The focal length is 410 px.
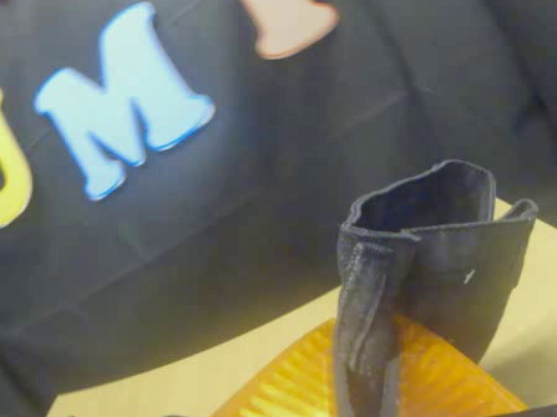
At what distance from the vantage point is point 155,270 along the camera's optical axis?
77.3cm

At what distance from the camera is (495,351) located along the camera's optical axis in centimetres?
34.0

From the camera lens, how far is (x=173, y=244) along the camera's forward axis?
751mm

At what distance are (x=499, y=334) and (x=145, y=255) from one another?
640 millimetres

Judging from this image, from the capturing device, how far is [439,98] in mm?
642

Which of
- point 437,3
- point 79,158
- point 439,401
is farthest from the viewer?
point 79,158

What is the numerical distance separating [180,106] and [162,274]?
0.371 m

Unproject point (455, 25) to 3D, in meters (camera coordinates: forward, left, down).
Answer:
(0.568, -0.299, -0.357)

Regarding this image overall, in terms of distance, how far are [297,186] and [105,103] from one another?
406 millimetres

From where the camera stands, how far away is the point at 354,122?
0.673 m

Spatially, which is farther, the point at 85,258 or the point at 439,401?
the point at 85,258

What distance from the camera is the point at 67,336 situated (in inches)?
33.54

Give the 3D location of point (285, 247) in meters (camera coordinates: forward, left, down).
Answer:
(0.738, -0.012, 0.082)

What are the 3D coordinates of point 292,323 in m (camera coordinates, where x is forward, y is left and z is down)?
(0.627, -0.015, 0.213)

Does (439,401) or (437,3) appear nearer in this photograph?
(439,401)

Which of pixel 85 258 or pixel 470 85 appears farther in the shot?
pixel 85 258

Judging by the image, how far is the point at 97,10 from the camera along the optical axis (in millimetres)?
637

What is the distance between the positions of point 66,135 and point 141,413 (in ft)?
1.976

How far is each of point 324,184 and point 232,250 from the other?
0.733 ft

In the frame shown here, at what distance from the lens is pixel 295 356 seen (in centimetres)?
12.1

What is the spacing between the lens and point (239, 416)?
0.088m

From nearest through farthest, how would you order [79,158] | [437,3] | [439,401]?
[439,401] < [437,3] < [79,158]

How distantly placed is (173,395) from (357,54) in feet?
2.446
